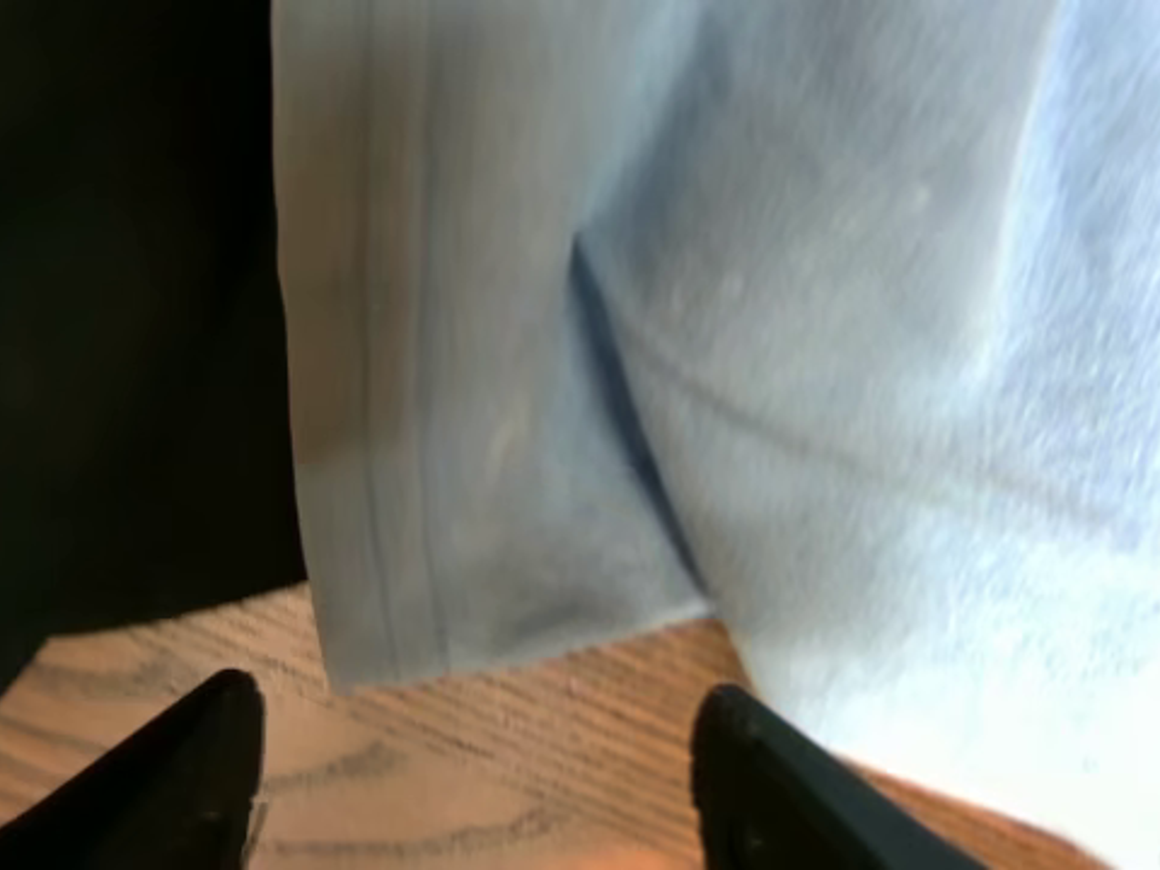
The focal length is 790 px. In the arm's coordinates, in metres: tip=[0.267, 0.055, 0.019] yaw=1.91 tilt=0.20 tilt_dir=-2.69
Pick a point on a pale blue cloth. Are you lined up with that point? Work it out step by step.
Pale blue cloth: pixel (767, 300)
Where the gripper would land: (480, 647)
Error right in the image ≈ 0.034 m
Error up in the image ≈ 0.049 m
Image right, in the arm's axes = (cos(yaw), sin(yaw)) = (cos(1.91), sin(1.91)) = (-0.333, 0.943)
Image up, in the arm's axes = (-sin(yaw), cos(yaw)) = (-0.943, -0.333)
Move = error right × image right + error up × image up = 0.034 × (-0.333, 0.943) + 0.049 × (-0.943, -0.333) = (-0.058, 0.016) m
Goal = tip + move = (0.267, 0.055) + (-0.058, 0.016) = (0.209, 0.071) m
Length of the move = √((-0.058)² + 0.016²) = 0.060 m
Lined up (within 0.02 m)? 0.060 ≥ 0.02, so no
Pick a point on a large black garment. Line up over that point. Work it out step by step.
Large black garment: pixel (1, 462)
Where the gripper would land: (480, 647)
Error right in the image ≈ -0.066 m
Error up in the image ≈ 0.026 m
Image right, in the arm's axes = (cos(yaw), sin(yaw)) = (cos(1.91), sin(1.91)) = (-0.333, 0.943)
Image up, in the arm's axes = (-sin(yaw), cos(yaw)) = (-0.943, -0.333)
Move = error right × image right + error up × image up = -0.066 × (-0.333, 0.943) + 0.026 × (-0.943, -0.333) = (-0.003, -0.071) m
Goal = tip + move = (0.267, 0.055) + (-0.003, -0.071) = (0.264, -0.016) m
Length of the move = √((-0.003)² + (-0.071)²) = 0.071 m
Lined up already (within 0.02 m)? 0.071 ≥ 0.02, so no
